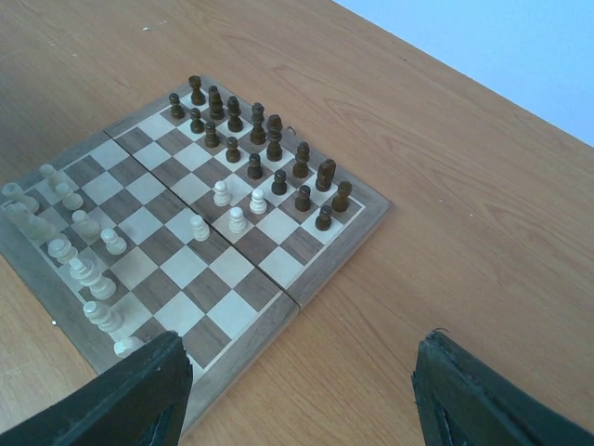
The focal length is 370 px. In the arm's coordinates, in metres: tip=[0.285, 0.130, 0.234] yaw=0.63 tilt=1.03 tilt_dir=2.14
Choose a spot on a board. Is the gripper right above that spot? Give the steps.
Board: at (229, 290)
Spot straight below the gripper: (274, 421)
Offset right in the image ≈ -0.044 m
Offset up in the image ≈ 0.096 m
Image right, in the arm's axes = (cos(yaw), sin(yaw)) = (cos(0.63), sin(0.63)) = (0.808, 0.589)
Image up, in the arm's axes = (-sin(yaw), cos(yaw)) = (-0.589, 0.808)
Move = offset right × image right + offset up × image up = -0.044 × (0.808, 0.589) + 0.096 × (-0.589, 0.808) = (-0.092, 0.052) m
Goal = tip + move = (0.285, 0.130) + (-0.092, 0.052) = (0.193, 0.182) m
Length of the move = √((-0.092)² + 0.052²) = 0.106 m
Lined up (within 0.02 m)? 0.106 ≥ 0.02, so no
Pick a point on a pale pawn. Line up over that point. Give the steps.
Pale pawn: at (116, 245)
Spot straight below the gripper: (274, 421)
Offset right in the image ≈ -0.143 m
Offset up in the image ≈ 0.128 m
Image right, in the arm's axes = (cos(yaw), sin(yaw)) = (cos(0.63), sin(0.63)) = (0.808, 0.589)
Image up, in the arm's axes = (-sin(yaw), cos(yaw)) = (-0.589, 0.808)
Move = offset right × image right + offset up × image up = -0.143 × (0.808, 0.589) + 0.128 × (-0.589, 0.808) = (-0.191, 0.019) m
Goal = tip + move = (0.285, 0.130) + (-0.191, 0.019) = (0.094, 0.149) m
Length of the move = √((-0.191)² + 0.019²) = 0.192 m
Lined up before moving (within 0.02 m)? 0.192 ≥ 0.02, so no
